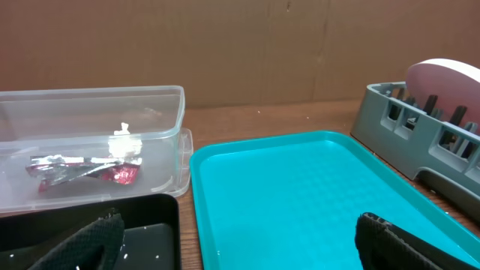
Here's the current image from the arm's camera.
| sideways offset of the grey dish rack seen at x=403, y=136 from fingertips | 10 inches to the right |
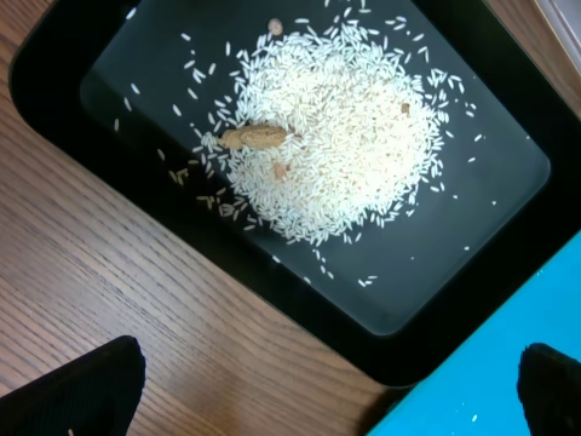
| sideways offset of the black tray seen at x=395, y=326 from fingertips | 2 inches to the right |
